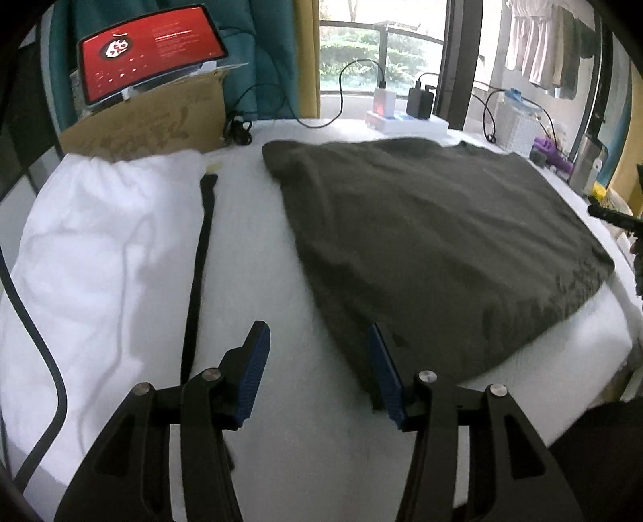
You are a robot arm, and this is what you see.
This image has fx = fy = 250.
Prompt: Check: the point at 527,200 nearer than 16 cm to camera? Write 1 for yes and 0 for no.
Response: 0

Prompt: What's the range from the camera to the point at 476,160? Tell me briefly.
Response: It's 33.6 cm away.

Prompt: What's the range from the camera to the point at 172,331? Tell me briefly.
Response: The depth is 13.7 cm.

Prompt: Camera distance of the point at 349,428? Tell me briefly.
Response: Close to 11.9 cm.

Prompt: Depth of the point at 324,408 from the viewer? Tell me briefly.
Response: 12.7 cm.

